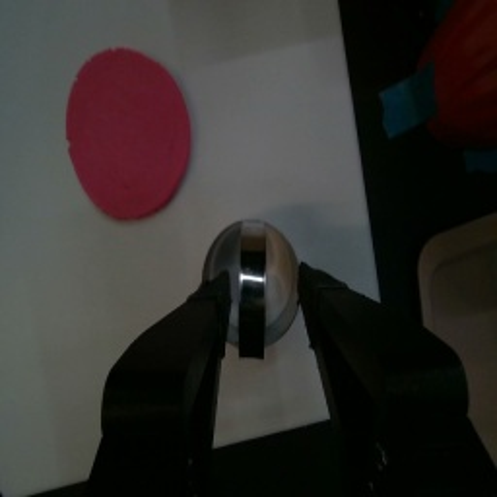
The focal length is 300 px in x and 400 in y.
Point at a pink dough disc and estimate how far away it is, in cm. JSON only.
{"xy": [132, 132], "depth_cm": 18.8}
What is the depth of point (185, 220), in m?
0.20
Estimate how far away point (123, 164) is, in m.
0.19
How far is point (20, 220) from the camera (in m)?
0.20
